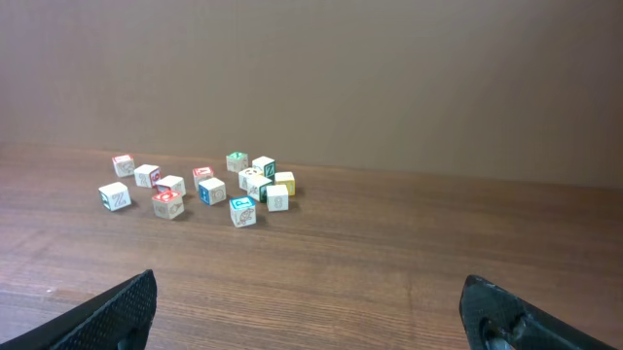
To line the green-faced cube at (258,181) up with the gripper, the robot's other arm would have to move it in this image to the right.
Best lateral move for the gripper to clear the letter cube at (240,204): right.
